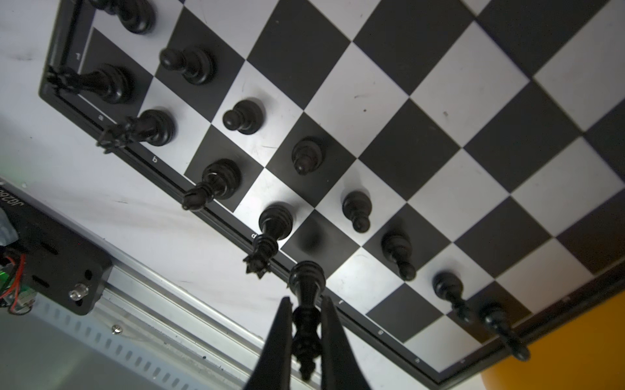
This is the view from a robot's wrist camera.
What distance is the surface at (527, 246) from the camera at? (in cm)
The camera is 11.9 centimetres from the surface at (527, 246).
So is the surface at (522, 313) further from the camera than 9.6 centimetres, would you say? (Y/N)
Y.
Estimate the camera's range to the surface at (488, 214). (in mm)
The surface at (488, 214) sits about 116 millimetres away.
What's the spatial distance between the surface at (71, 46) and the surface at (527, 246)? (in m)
I'd say 0.264 metres.
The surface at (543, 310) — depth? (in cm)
Its depth is about 13.1 centimetres.
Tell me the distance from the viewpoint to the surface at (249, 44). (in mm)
It's about 104 millimetres away.
